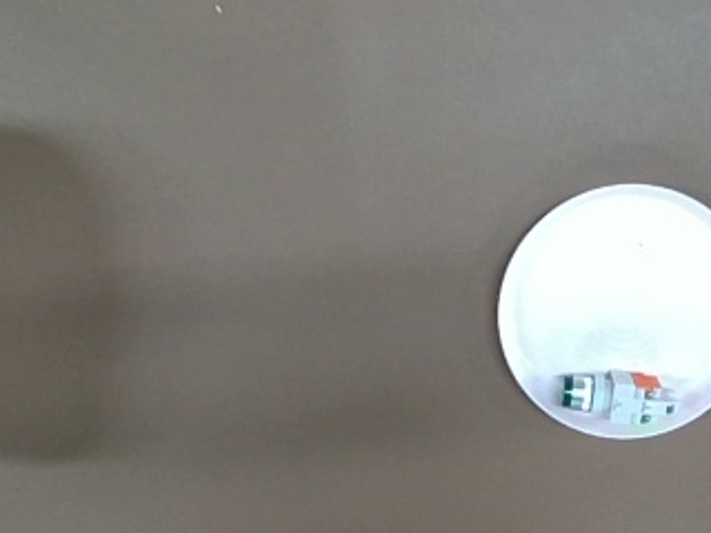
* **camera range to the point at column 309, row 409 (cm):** 65.8
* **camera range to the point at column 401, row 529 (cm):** 65.9
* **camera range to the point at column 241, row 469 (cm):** 67.4
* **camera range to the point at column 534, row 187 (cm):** 60.8
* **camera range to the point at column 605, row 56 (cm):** 58.8
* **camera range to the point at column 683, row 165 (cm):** 58.8
